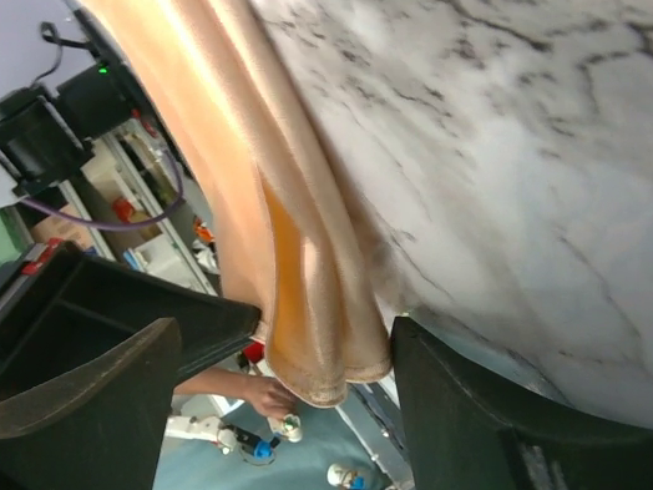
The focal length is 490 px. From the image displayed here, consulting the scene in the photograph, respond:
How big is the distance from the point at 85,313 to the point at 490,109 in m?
0.175

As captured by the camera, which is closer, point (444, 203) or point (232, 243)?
point (444, 203)

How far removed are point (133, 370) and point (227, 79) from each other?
70 mm

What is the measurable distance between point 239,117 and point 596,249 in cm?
8.5

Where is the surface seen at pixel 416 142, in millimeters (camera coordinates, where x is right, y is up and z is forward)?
(15, 17, 84)

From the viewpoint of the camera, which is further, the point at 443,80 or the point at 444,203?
the point at 444,203

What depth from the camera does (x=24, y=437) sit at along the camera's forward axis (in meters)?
0.063

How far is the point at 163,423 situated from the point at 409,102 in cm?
10.1

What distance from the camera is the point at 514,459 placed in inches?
2.44

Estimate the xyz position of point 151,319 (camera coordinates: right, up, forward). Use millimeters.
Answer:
(-70, -30, 191)

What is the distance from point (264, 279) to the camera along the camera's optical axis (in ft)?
0.563

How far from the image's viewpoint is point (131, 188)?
2497 mm

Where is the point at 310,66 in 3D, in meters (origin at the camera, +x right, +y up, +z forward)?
(-0.003, 0.037, 0.102)

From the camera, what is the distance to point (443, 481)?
3.65 inches

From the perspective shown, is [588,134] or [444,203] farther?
[444,203]

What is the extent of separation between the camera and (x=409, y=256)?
4.70 inches

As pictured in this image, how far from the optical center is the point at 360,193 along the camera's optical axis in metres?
0.121

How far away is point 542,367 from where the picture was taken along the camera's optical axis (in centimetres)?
9.4

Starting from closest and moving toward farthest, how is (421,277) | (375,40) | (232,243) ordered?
1. (375,40)
2. (421,277)
3. (232,243)

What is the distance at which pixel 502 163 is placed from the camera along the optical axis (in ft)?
0.222

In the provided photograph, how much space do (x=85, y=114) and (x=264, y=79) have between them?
44.0 centimetres

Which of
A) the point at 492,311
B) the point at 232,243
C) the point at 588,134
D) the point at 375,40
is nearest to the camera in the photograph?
the point at 588,134

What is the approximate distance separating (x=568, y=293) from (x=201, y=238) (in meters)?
2.348
